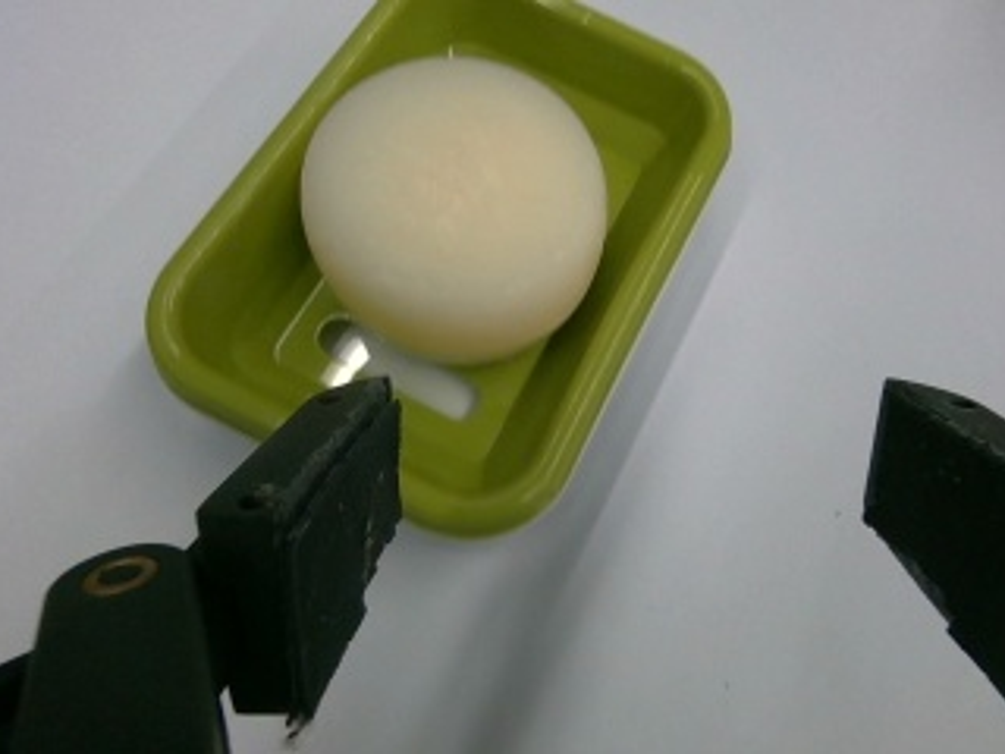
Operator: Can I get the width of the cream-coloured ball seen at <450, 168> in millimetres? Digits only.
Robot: 64
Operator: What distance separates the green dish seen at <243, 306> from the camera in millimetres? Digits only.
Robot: 154
